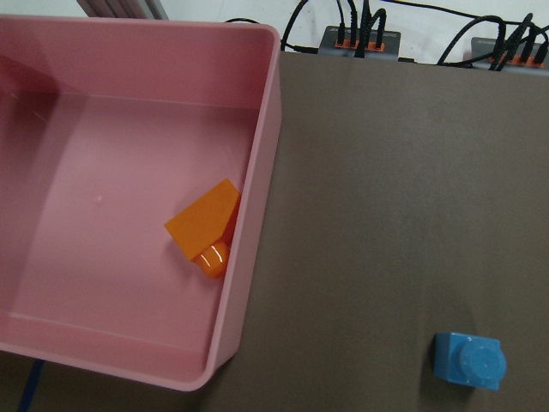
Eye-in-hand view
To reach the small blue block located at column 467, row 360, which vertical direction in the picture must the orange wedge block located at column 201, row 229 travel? down
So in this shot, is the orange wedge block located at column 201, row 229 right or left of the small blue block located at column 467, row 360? left
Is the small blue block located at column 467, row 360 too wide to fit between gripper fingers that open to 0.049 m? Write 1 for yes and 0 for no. 0
